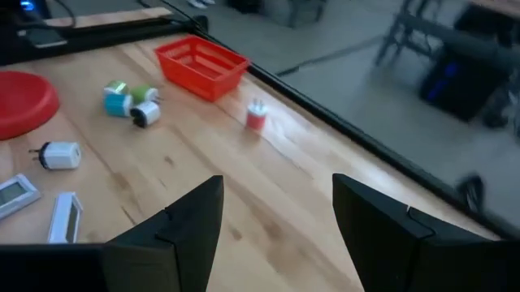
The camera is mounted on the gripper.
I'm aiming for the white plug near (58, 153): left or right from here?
Left.
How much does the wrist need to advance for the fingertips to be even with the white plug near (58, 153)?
201 millimetres.
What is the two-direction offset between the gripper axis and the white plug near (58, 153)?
Left 255 millimetres / down 68 millimetres.
